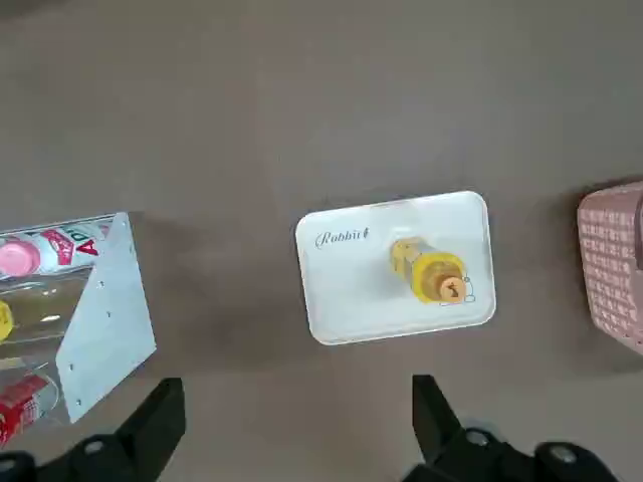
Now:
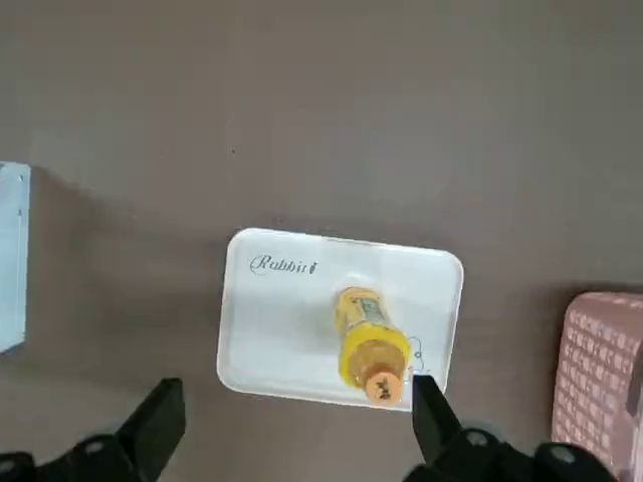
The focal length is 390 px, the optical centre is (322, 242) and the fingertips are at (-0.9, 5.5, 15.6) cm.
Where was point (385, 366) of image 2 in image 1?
[449, 275]
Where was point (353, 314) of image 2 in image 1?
[410, 255]
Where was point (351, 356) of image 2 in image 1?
[421, 280]
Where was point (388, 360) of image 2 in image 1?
[449, 272]
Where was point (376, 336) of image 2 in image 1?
[435, 259]
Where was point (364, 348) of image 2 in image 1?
[429, 270]
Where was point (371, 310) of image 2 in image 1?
[423, 248]
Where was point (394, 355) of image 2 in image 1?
[452, 268]
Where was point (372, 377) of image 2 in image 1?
[442, 284]
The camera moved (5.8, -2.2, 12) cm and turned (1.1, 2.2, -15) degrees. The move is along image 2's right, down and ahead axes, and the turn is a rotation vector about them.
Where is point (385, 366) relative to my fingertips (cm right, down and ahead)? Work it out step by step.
Same point in image 1: (449, 275)
Lens distortion: small
Corrected for the turn = (449, 275) rotated by (-1.1, -2.2, 15) degrees = (419, 312)
Shift in y = 312 - 366 = -54 px
Pixels from centre = 312 - 242 = 70 px
Depth = (focal length * move down - pixels from centre * move ahead) / shift = (390 * (-2.2) - 70 * 12) / (-54) = (-858 - 840) / (-54) = -1698 / (-54) = 31.4 cm
Right of the camera = (x - centre x) * depth / focal length = (385 - 322) * 31.4 / 390 = 5.1 cm
Down from the camera = (y - centre y) * depth / focal length = (366 - 242) * 31.4 / 390 = 10.0 cm
Offset = (right, down, depth) - fingertips = (5.1, 10.0, 31.4) - (-0.9, 5.5, 15.6) = (6.0, 4.5, 15.8) cm
Between the fingers? no
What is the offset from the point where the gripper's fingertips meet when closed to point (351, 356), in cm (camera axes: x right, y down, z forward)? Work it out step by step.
Same point in image 1: (421, 280)
Lens distortion: small
Corrected for the turn = (421, 280) rotated by (-1.1, -2.2, 15) degrees = (392, 309)
Shift in y = 309 - 356 = -47 px
Pixels from centre = 309 - 242 = 67 px
Depth = (focal length * move down - pixels from centre * move ahead) / shift = (390 * (-2.2) - 67 * 12) / (-47) = (-858 - 804) / (-47) = -1662 / (-47) = 35.4 cm
Right of the camera = (x - centre x) * depth / focal length = (351 - 322) * 35.4 / 390 = 2.6 cm
Down from the camera = (y - centre y) * depth / focal length = (356 - 242) * 35.4 / 390 = 10.3 cm
Offset = (right, down, depth) - fingertips = (2.6, 10.3, 35.4) - (-0.9, 5.5, 15.6) = (3.5, 4.8, 19.8) cm
Between the fingers? no
